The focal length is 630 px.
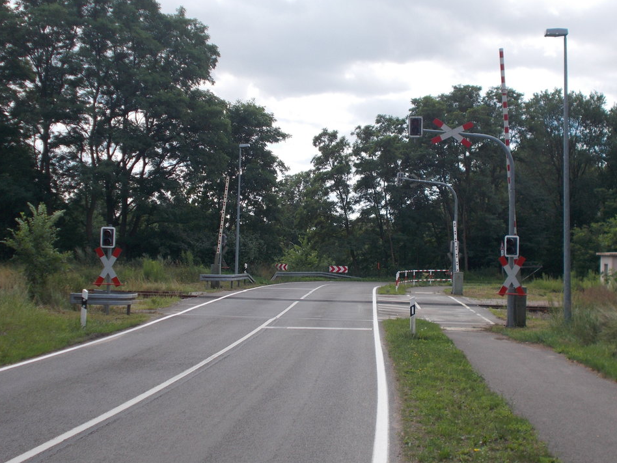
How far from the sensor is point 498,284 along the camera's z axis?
1757 inches

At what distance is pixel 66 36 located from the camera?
43.3 meters

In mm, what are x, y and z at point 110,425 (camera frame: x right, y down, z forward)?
(-2305, 2261, 7464)

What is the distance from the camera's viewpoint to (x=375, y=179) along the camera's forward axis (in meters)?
61.1

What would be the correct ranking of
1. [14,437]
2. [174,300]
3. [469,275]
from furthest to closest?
1. [469,275]
2. [174,300]
3. [14,437]

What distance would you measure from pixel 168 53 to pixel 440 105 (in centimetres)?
2360

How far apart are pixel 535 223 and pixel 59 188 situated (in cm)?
4145

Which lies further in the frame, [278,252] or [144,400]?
[278,252]

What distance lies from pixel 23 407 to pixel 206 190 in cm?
4604

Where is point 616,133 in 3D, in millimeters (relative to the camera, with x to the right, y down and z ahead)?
(29822, -9451, 59254)

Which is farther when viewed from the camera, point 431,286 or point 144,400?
point 431,286

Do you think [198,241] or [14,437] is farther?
[198,241]

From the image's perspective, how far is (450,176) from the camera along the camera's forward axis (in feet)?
189

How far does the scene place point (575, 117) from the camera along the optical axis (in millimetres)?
62543

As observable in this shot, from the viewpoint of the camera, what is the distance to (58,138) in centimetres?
4305

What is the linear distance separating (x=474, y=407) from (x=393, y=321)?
451 inches

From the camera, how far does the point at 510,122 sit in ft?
197

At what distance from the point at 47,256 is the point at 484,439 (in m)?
16.7

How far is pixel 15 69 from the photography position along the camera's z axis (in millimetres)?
41801

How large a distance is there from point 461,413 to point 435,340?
276 inches

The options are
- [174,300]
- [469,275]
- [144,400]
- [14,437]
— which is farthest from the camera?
[469,275]

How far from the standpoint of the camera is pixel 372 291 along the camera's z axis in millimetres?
34507

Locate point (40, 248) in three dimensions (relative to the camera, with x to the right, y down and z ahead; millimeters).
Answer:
(-8316, 525, 19995)
